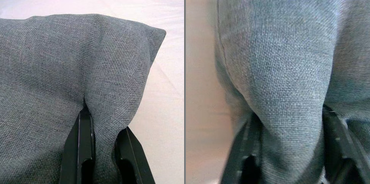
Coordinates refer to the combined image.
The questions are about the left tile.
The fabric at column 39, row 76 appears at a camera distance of 10.0 cm.
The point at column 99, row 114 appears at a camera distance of 7.2 cm.
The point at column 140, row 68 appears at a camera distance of 7.9 cm.
